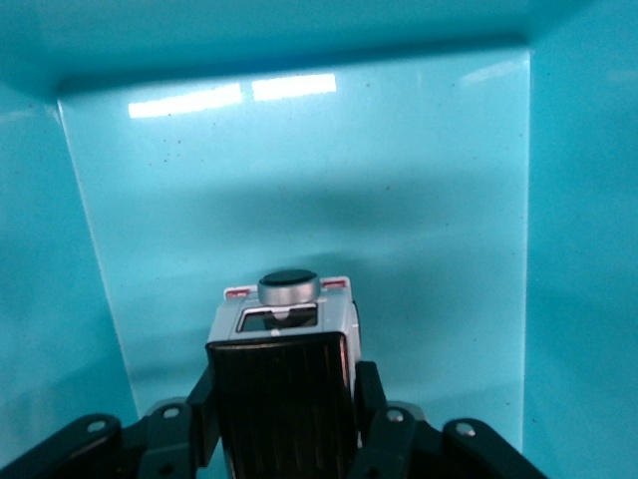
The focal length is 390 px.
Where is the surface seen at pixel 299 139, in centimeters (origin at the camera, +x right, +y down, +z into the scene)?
(-1.0, -4.8, 18.3)

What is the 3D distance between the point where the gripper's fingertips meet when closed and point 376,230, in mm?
83

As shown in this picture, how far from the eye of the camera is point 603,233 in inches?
6.05

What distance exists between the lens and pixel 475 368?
0.221m

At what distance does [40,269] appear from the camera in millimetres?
153

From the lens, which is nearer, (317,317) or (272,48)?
(317,317)

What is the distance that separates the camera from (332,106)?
0.181 meters

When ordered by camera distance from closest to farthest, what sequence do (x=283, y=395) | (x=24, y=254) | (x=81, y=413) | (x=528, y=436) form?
(x=283, y=395), (x=24, y=254), (x=81, y=413), (x=528, y=436)

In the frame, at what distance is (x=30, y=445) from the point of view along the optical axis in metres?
0.139

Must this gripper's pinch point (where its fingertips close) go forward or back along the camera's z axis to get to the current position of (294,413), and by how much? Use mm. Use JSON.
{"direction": "back", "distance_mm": 42}

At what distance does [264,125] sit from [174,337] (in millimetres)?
118

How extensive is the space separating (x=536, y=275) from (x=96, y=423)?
202 mm

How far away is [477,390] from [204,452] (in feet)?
0.543

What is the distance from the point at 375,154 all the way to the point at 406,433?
0.126m

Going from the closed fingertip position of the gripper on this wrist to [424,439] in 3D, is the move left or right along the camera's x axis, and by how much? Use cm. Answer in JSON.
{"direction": "right", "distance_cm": 4.0}

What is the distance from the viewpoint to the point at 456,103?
0.609 feet

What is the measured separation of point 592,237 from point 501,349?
88 millimetres

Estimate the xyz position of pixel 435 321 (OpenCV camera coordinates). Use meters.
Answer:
(0.062, 0.044, 0.212)

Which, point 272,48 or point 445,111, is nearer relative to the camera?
point 272,48

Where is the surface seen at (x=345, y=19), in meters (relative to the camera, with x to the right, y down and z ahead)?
(0.009, -0.084, 0.145)

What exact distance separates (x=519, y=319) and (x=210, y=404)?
0.173 metres

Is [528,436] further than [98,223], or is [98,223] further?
[528,436]

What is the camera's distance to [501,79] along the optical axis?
185 mm

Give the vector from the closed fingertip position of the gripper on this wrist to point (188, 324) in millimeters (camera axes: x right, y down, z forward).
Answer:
(-58, -16, 36)

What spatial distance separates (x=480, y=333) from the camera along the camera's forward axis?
21.6cm

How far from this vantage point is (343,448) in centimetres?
12.4

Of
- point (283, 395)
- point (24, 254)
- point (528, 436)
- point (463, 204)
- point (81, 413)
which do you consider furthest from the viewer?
point (528, 436)
